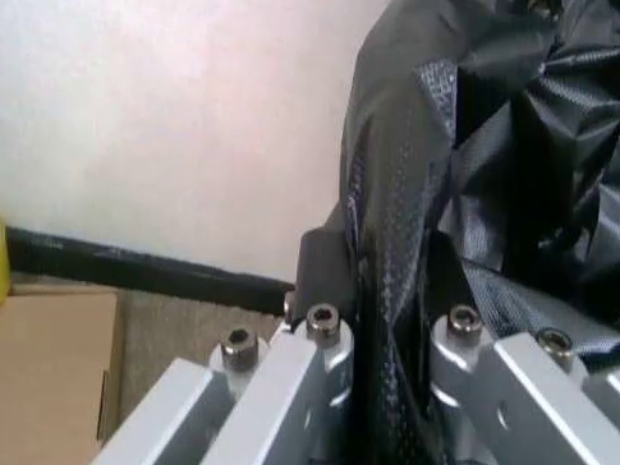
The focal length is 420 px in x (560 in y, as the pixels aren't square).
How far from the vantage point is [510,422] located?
7.4 cm

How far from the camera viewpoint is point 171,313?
50.6 centimetres

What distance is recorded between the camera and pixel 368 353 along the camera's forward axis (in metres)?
0.097

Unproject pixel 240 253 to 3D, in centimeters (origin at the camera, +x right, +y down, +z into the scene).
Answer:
(-7.7, 1.8, 47.2)

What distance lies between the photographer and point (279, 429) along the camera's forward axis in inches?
2.65

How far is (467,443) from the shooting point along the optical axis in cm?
8.9

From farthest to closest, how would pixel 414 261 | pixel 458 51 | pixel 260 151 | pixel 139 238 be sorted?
pixel 139 238, pixel 260 151, pixel 458 51, pixel 414 261

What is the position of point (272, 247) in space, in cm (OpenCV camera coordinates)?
(-4.0, 1.2, 46.4)

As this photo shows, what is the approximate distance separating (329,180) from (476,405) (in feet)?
1.079

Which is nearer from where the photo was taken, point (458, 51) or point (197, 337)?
point (458, 51)

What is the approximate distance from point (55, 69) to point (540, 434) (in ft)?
1.279

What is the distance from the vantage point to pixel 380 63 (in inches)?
4.99

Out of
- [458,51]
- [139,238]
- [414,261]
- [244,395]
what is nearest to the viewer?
[244,395]

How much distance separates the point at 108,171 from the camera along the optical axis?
40.4cm

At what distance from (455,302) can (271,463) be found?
0.054m

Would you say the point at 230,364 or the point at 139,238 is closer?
the point at 230,364

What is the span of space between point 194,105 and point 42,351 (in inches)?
8.87

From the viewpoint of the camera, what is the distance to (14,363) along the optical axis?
38.6 centimetres

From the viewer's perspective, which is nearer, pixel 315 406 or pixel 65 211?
pixel 315 406

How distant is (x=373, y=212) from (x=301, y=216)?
330 millimetres

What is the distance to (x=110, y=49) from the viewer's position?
0.332 meters

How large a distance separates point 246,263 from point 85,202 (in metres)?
0.170

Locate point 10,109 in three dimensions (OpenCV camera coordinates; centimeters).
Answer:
(-25.7, -8.0, 36.7)
